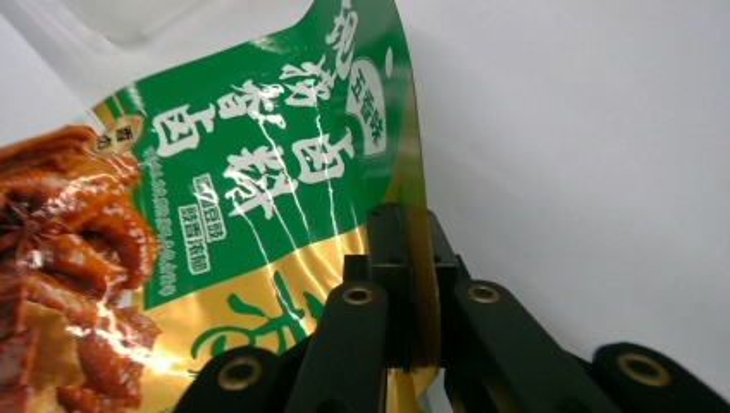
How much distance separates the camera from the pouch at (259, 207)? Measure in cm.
12.6
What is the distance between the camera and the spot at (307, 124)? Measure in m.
0.130
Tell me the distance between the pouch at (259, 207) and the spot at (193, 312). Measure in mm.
38
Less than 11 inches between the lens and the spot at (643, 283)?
Yes.
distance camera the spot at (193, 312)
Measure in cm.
11.4
